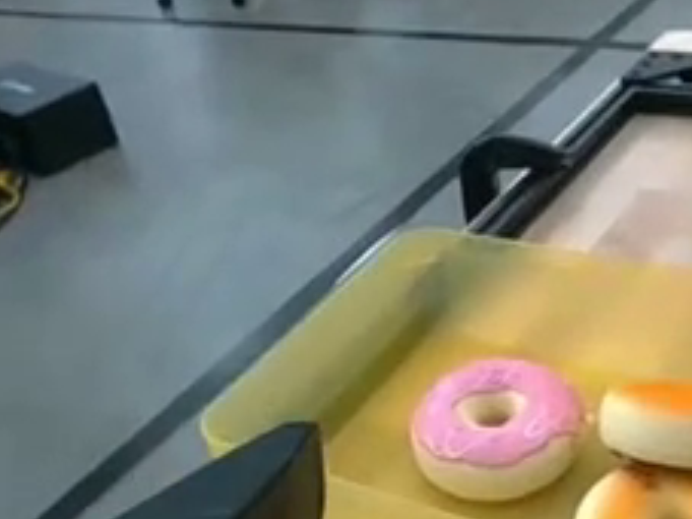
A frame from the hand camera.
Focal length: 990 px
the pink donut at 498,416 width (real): 3.1 inches.
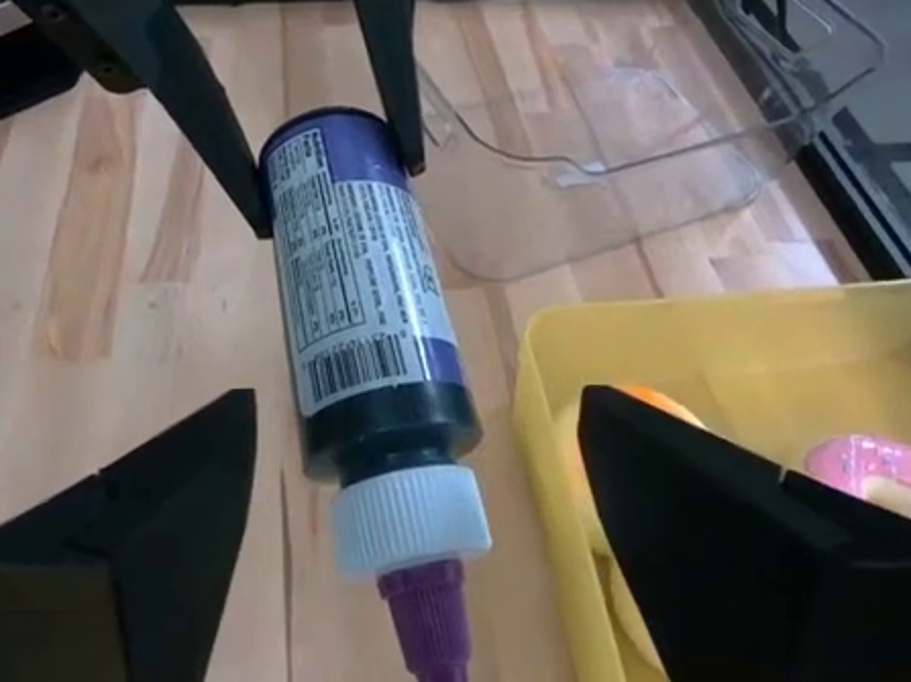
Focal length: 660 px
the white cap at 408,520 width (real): 0.6 inches.
